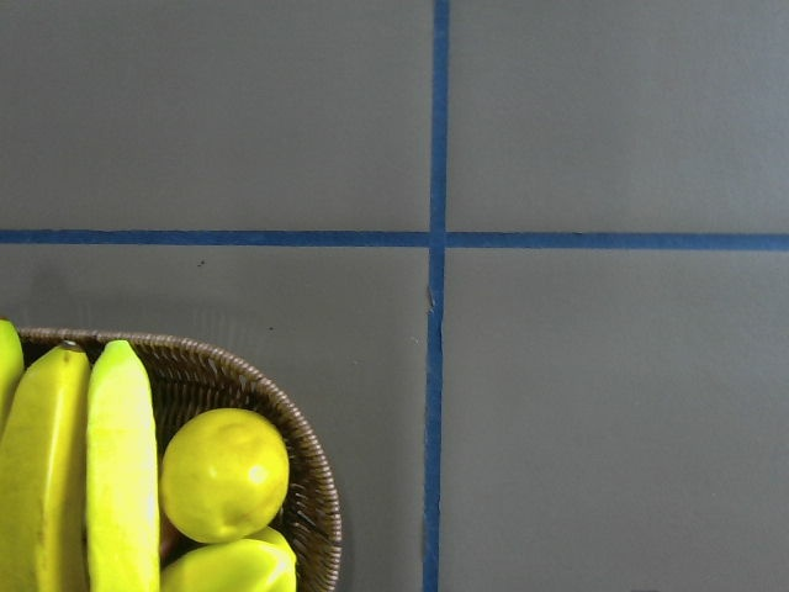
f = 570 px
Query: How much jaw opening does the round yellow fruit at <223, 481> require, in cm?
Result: 6.7 cm.
